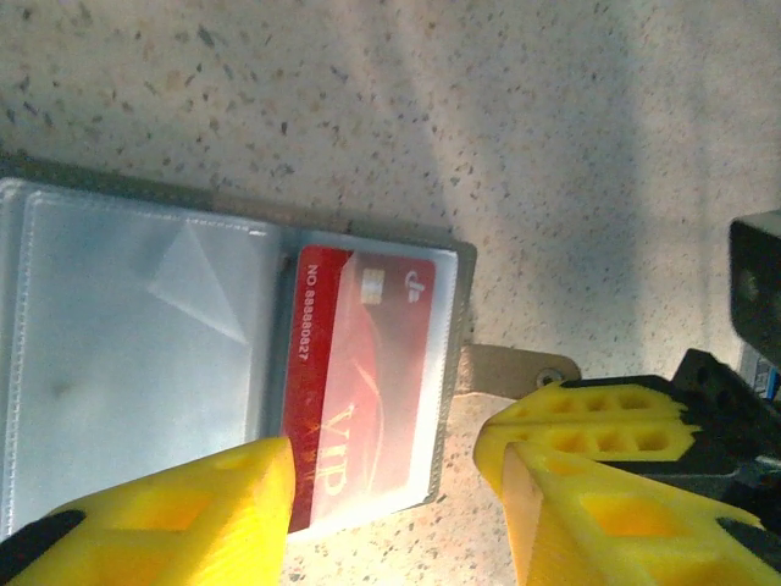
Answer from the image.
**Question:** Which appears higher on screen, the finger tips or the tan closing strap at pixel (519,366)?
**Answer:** the tan closing strap at pixel (519,366)

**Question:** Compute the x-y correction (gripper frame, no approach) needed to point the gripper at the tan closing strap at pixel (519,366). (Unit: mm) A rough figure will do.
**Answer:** 49 millimeters right and 41 millimeters down

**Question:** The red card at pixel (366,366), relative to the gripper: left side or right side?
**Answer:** left

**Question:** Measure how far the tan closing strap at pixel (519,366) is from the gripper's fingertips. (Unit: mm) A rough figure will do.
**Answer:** 111 millimeters

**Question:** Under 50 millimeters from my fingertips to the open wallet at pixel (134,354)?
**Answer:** nope

